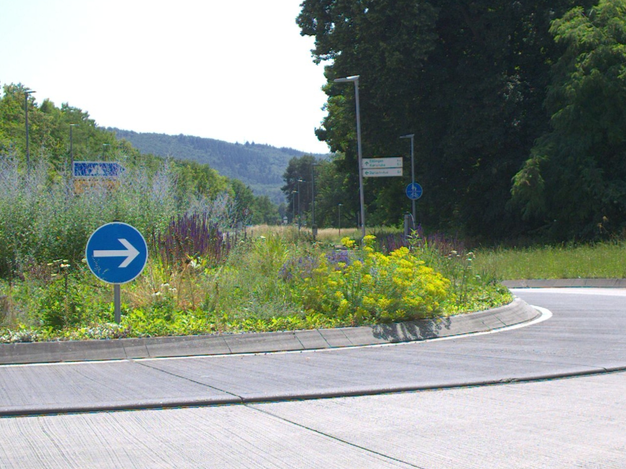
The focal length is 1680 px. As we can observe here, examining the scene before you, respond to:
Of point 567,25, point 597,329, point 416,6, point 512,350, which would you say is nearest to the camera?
point 512,350

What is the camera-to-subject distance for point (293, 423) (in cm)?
1137

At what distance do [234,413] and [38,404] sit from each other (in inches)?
57.0

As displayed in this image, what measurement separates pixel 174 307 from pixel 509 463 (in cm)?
676

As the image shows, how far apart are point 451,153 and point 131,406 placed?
54.4 m

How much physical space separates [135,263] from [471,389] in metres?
4.63

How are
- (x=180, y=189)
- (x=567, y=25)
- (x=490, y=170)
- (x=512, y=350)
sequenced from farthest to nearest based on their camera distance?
(x=490, y=170)
(x=567, y=25)
(x=180, y=189)
(x=512, y=350)

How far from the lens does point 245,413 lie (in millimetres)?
11759

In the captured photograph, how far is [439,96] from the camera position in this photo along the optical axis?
228 ft

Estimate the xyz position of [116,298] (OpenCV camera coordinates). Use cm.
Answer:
(-211, 68, 1807)

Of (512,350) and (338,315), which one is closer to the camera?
(512,350)

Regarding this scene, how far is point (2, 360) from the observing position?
14544 mm

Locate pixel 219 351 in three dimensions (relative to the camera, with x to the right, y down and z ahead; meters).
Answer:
(-0.84, 1.05, 15.20)

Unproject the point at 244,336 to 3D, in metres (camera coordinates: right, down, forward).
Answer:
(-0.63, 0.93, 15.56)

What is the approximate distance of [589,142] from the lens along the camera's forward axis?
5440 cm

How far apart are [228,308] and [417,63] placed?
43671 millimetres

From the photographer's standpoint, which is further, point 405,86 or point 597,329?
point 405,86

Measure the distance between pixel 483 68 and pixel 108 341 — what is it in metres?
48.8

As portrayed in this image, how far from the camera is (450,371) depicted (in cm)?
1398

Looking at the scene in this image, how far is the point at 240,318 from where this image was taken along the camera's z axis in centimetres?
1596

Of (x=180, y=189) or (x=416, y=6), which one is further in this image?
(x=416, y=6)

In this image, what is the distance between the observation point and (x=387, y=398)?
12.5 m

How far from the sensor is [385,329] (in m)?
16.5
